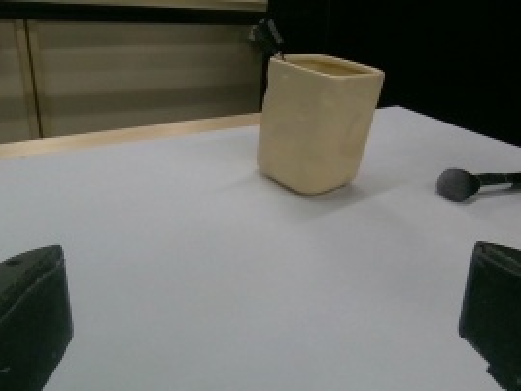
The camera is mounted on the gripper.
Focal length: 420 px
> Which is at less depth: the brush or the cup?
the cup
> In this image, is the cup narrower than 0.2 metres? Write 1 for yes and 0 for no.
1
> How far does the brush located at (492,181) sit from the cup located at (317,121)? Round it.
0.21 metres
